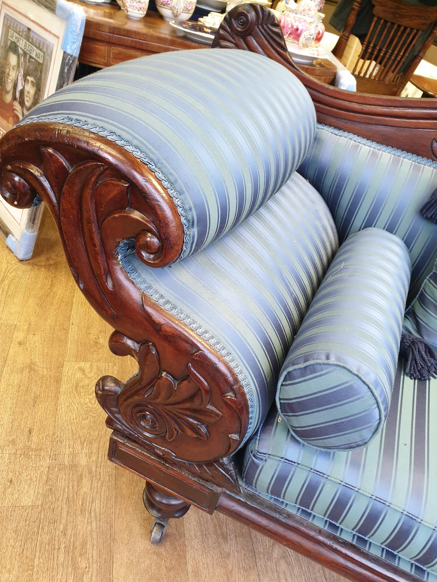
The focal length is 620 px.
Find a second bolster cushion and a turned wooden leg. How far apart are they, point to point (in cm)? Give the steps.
Second bolster cushion: pixel (348, 345), depth: about 97.9 cm
Turned wooden leg: pixel (162, 509), depth: about 131.3 cm
Offset across the image: about 49.6 cm
Depth offset = 131.3 - 97.9 = 33.4 cm
Total distance = sqrt(offset across the image^2 + depth offset^2) = sqrt(49.6^2 + 33.4^2) = 59.8 cm
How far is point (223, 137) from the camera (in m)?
0.945
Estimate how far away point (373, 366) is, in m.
0.969
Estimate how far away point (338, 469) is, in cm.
105.8
